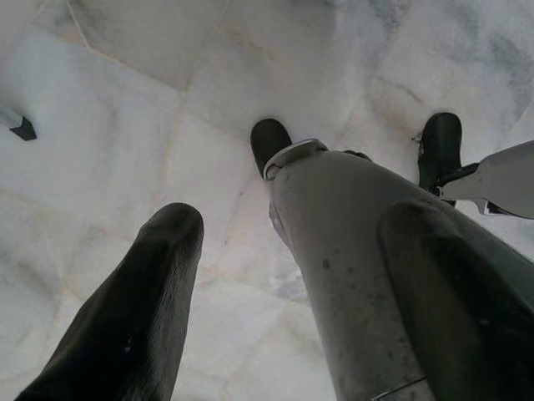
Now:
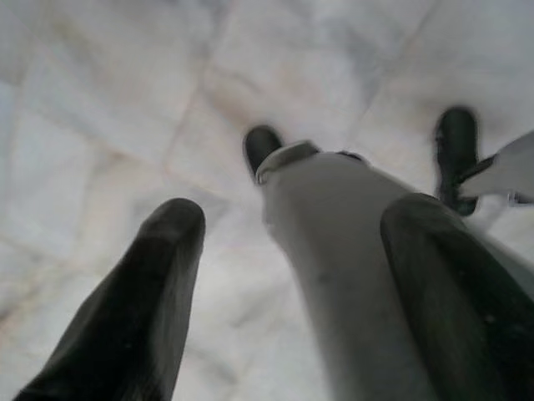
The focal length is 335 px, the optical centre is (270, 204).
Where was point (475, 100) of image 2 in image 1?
out of view
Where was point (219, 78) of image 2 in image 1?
[383, 87]
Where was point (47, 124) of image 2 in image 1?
[209, 130]
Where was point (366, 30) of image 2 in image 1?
[525, 45]
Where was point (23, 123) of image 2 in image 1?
[185, 128]
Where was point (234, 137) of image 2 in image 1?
[390, 145]
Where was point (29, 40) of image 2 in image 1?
[204, 46]
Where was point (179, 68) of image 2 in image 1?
[347, 77]
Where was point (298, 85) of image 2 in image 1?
[455, 96]
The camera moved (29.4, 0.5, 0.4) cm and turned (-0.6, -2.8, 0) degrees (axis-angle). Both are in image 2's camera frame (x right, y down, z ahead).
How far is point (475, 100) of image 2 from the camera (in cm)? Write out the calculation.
In image 1: out of view, so can't triangulate
Depth by eye ≈ 55.1 cm
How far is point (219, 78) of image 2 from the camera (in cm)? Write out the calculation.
In image 1: (383, 87)
Lens distortion: small
Without the rotation = (383, 87) rotated by (0.6, 2.8, 0) degrees = (402, 81)
Shift in x = 402 − 219 = 183 px
Pixels from centre = 402 − 270 = 132 px
Depth = (focal length × move right − pixels from centre × move ahead) ÷ shift = (335 × 29.4 − 132 × 0.4) ÷ 183 = (9849 − 52.8) ÷ 183 = 9796.2 ÷ 183 = 53.5 cm
